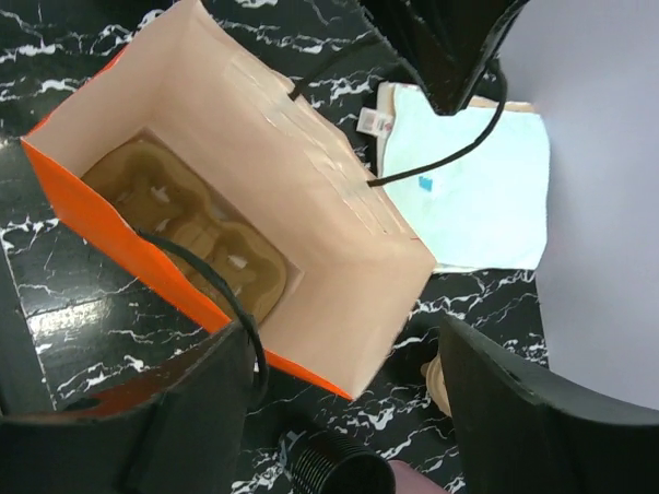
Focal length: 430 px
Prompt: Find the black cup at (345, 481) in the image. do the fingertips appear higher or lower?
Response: Higher.

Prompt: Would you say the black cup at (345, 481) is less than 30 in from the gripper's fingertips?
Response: Yep.

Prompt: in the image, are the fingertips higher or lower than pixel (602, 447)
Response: Higher.

